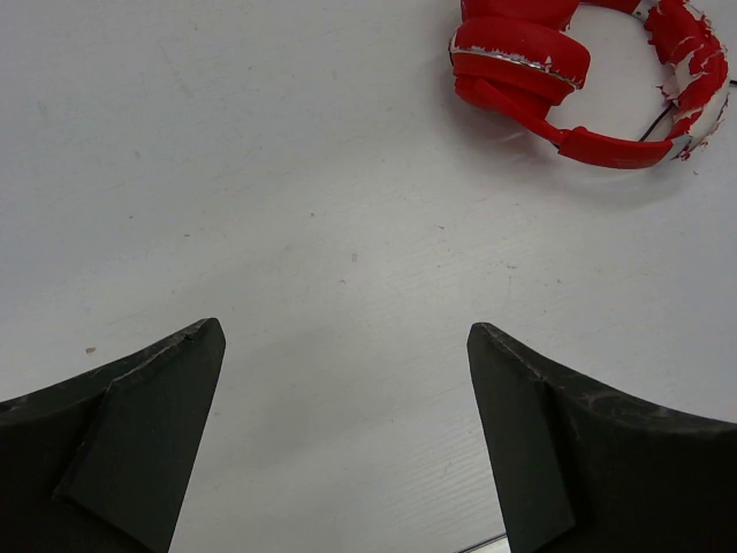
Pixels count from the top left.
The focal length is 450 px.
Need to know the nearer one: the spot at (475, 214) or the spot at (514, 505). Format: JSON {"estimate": "spot at (514, 505)"}
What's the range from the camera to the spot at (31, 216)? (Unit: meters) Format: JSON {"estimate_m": 0.347}
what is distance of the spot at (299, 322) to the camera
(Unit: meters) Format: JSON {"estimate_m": 0.318}
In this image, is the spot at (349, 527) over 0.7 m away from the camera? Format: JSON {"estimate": false}
